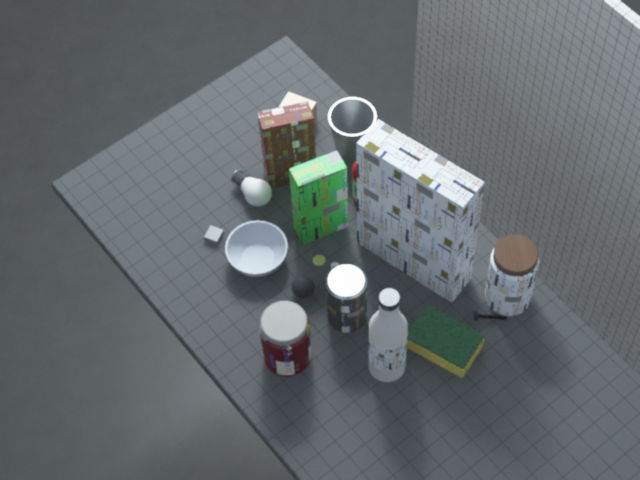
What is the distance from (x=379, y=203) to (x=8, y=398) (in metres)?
1.384

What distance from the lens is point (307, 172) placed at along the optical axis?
2.098 metres

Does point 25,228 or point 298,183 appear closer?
point 298,183

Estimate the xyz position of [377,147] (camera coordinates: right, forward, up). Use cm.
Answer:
(8.8, 198.1, 14.2)

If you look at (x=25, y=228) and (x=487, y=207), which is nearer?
(x=487, y=207)

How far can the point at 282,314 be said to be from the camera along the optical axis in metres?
2.028

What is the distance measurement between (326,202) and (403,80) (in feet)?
4.807

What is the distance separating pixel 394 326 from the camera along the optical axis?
77.20 inches

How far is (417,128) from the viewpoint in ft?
10.183

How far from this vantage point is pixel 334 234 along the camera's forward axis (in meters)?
2.249

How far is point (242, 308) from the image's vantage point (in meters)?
2.177

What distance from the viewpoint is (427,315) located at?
2118mm

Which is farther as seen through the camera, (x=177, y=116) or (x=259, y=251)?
(x=177, y=116)

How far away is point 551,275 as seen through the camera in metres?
2.965

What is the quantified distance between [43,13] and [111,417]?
4.275 feet

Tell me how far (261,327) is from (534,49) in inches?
33.39

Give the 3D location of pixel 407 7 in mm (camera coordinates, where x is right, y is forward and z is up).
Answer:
(251, 3697, 667)

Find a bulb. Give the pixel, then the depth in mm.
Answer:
(252, 188), 2249 mm
